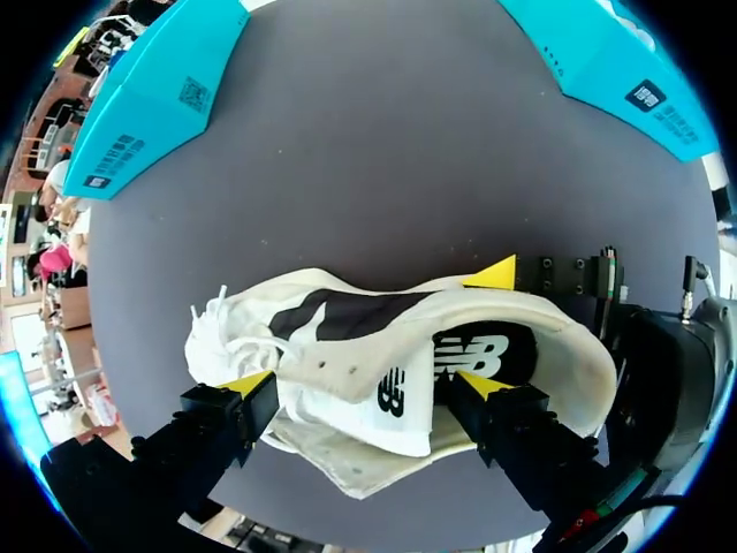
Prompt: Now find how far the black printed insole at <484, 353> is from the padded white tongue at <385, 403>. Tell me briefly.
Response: Looks like 8.4 cm.

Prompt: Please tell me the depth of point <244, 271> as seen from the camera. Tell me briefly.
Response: Looks like 20.3 cm.

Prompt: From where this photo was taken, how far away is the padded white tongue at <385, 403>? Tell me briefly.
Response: Depth: 8.7 cm.

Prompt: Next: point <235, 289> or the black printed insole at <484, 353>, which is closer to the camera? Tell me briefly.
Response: Should be the black printed insole at <484, 353>.

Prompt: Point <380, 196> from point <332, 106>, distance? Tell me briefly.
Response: Best guess: 10.3 cm.

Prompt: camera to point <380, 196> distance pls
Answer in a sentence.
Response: That's 17.7 cm.

